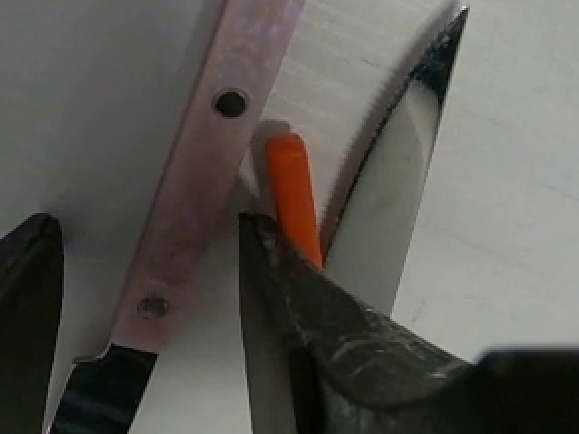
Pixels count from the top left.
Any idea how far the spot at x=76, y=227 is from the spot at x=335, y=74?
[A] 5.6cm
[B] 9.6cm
A
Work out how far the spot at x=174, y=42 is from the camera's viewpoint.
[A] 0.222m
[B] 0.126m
B
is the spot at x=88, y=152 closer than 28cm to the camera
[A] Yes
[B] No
A
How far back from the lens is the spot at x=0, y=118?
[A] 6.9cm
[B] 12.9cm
B
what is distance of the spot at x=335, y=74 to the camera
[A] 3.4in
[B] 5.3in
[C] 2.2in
B
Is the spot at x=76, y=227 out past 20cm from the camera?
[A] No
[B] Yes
A
